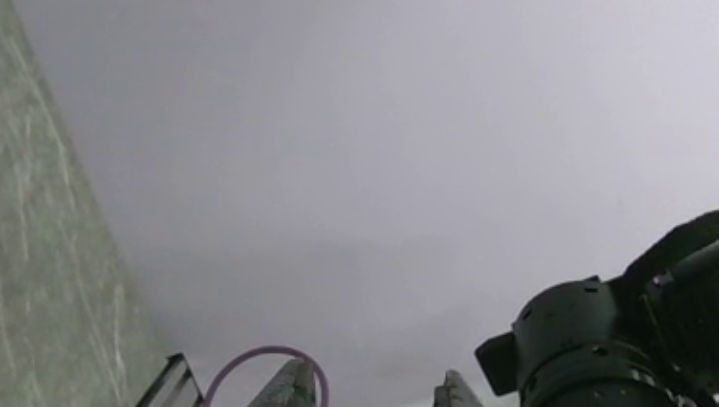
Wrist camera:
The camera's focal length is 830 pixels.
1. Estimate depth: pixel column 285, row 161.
Roughly 0.795 meters from the viewpoint.
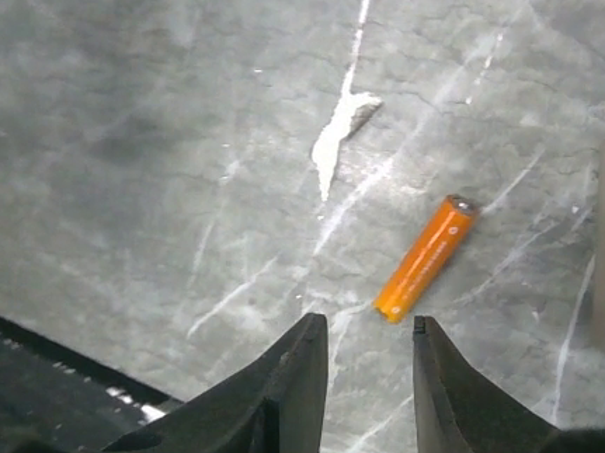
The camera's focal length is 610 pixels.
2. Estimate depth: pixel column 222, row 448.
Roughly 0.068 meters from the viewpoint.
